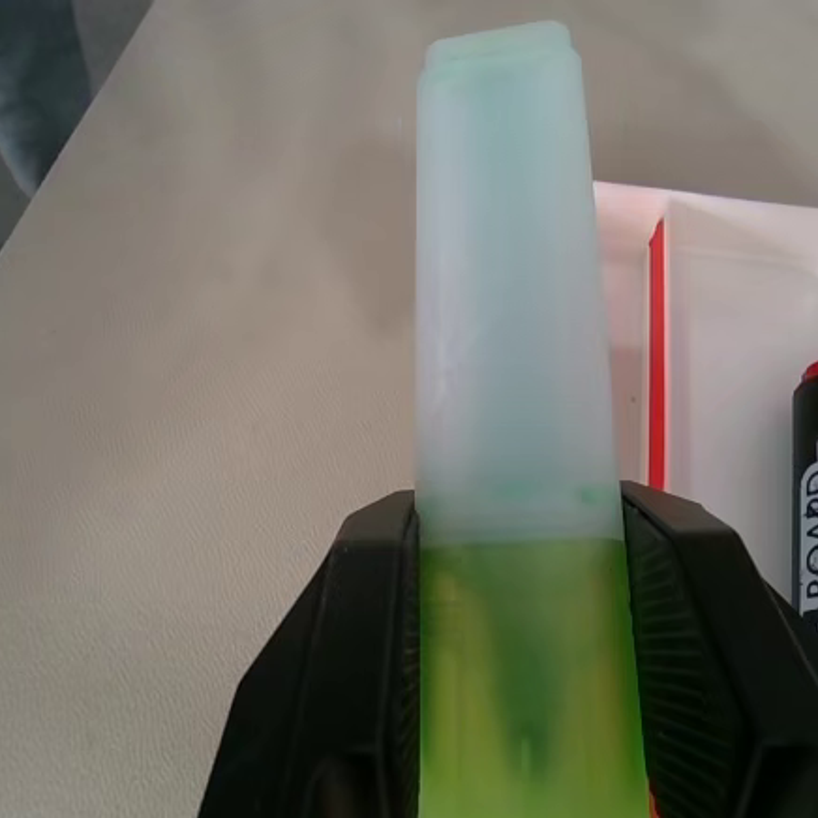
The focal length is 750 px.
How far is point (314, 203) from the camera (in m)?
0.189
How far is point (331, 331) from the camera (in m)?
0.171
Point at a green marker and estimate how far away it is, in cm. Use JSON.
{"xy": [530, 713], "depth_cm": 8.3}
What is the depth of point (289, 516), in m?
0.151
